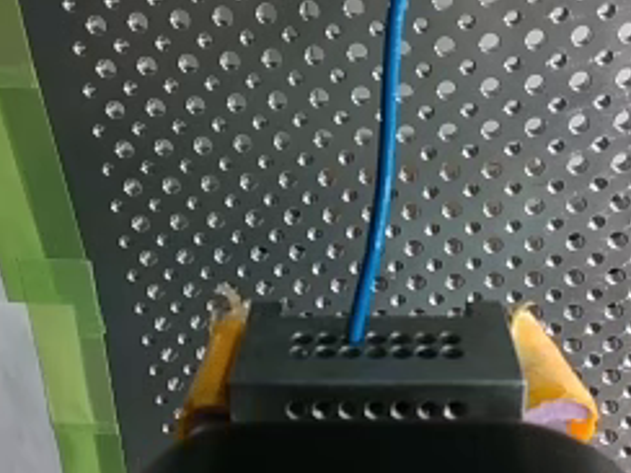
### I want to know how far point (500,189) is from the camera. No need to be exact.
0.37 metres

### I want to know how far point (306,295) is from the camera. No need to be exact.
0.41 metres

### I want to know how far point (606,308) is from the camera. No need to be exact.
0.39 metres

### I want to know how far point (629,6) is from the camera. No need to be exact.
0.33 metres

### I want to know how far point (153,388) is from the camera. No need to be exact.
0.45 metres

